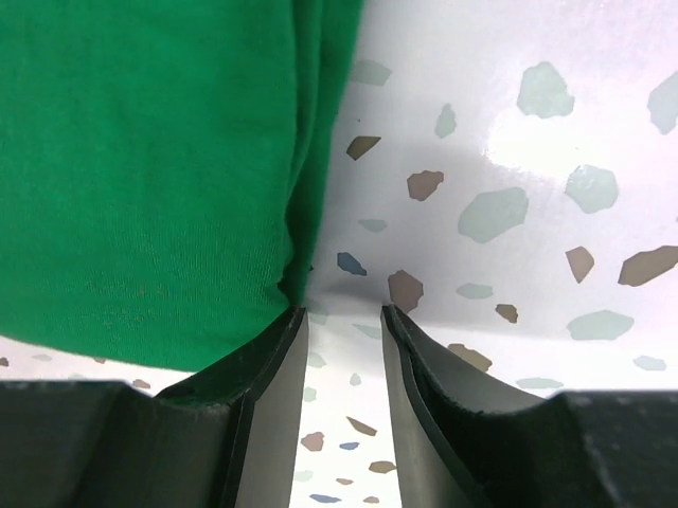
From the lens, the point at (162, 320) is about 5.7 inches away.
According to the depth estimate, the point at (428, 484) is 2.7 inches from the camera.
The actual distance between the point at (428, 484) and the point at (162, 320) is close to 4.4 inches.
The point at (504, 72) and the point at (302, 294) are 3.6 inches apart.
